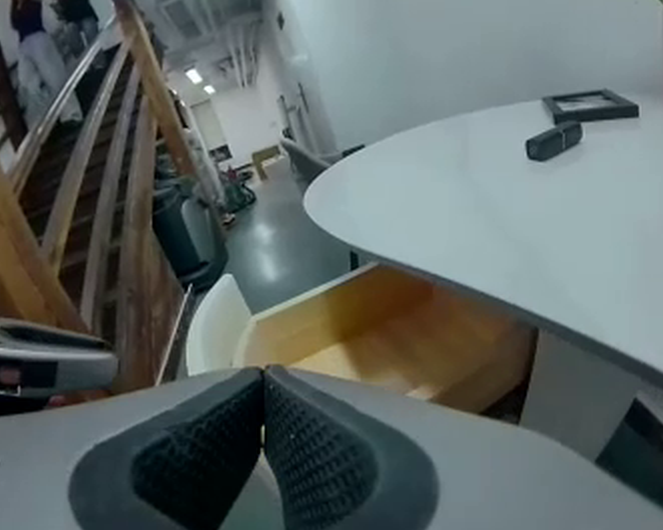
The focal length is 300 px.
- I need to know which of the drawer at 397,333 and the point at 217,437 is farther from the camera.
= drawer at 397,333
- I need to know which of the point at 343,111 and the point at 523,41 is farther from the camera.
= point at 343,111
- I need to know which of the point at 453,83 and the point at 317,97 is farther from the camera.
= point at 317,97
- I need to know which of the point at 509,271 and the point at 333,43 is farther from the camera.
= point at 333,43
- Straight-line distance, the drawer at 397,333 to the point at 509,271? Answer in inches. Digits only.
= 12.8
- How far do you reckon the point at 317,97 is from the point at 523,41? Answer in inches. Digits only.
= 90.8
